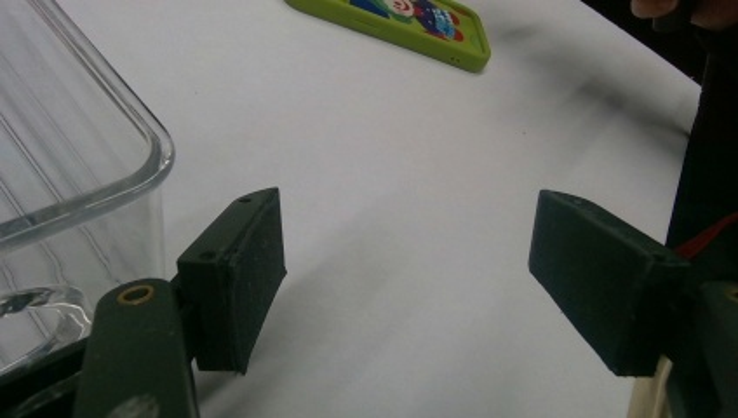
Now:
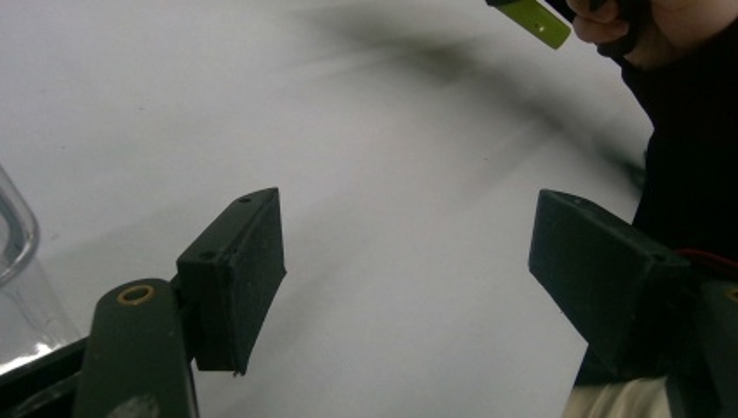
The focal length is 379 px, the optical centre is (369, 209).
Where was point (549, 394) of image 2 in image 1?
hidden
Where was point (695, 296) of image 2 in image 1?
on the gripper
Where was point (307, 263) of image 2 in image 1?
[368, 231]
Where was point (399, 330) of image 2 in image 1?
[464, 292]
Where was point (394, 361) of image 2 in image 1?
[463, 322]
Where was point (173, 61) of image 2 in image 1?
[219, 51]
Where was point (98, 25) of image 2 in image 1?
[148, 21]
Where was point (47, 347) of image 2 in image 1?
hidden
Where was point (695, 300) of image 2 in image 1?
on the gripper
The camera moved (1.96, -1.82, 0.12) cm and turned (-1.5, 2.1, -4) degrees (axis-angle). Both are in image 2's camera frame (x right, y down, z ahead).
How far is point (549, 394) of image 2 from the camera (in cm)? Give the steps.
Same point in image 1: hidden, so can't triangulate
Depth ≈ 18.1 cm
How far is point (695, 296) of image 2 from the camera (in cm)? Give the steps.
Same point in image 1: it moves with the camera, so can't triangulate
Depth ≈ 6.5 cm
